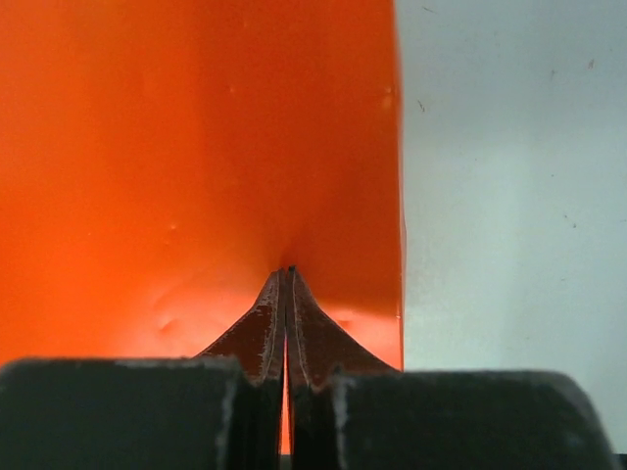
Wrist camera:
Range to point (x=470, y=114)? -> 8.0 inches
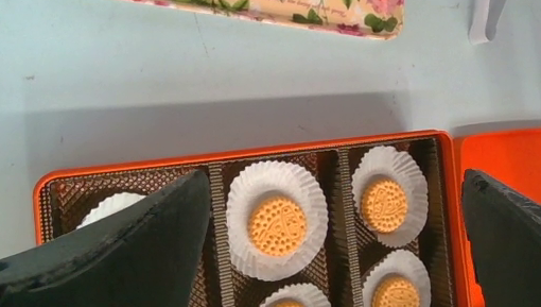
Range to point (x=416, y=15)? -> 17.8 inches
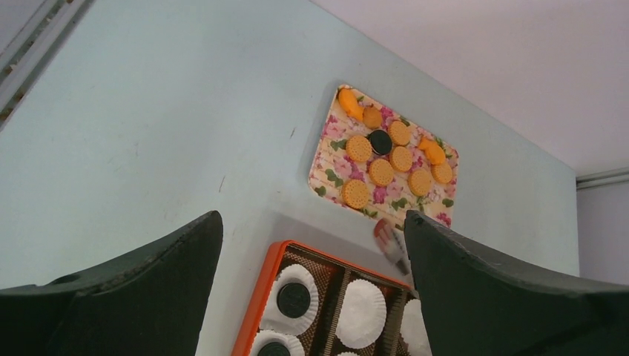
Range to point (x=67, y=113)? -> 15.1 inches
